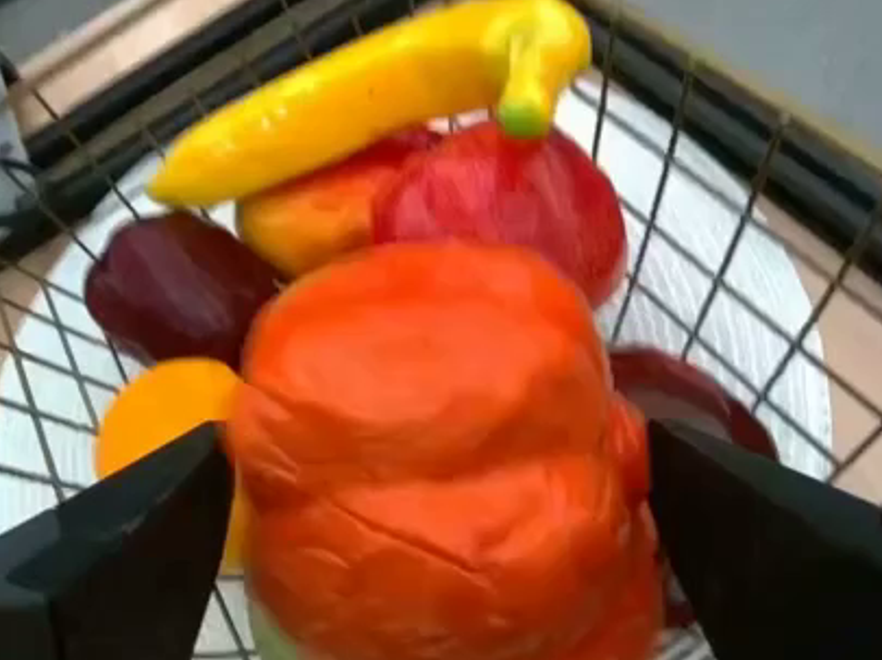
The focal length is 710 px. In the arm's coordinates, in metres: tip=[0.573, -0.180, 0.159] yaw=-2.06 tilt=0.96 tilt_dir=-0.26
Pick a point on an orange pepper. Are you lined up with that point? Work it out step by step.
Orange pepper: pixel (430, 473)
Spot straight below the gripper: (436, 446)
Offset right in the picture: about 0.003 m
Offset up in the picture: about -0.011 m
Picture right, in the arm's axes = (cos(yaw), sin(yaw)) = (cos(-2.06), sin(-2.06)) = (-0.470, -0.883)
Picture up, in the arm's axes = (-sin(yaw), cos(yaw)) = (0.883, -0.470)
Move = offset right * picture right + offset up * picture up = 0.003 * (-0.470, -0.883) + (-0.011) * (0.883, -0.470) = (-0.011, 0.003) m
New position = tip + move = (0.573, -0.180) + (-0.011, 0.003) = (0.562, -0.177) m
Length of the move = sqrt((-0.011)^2 + 0.003^2) = 0.011 m
Lined up (within 0.02 m)? 0.011 < 0.02, so yes
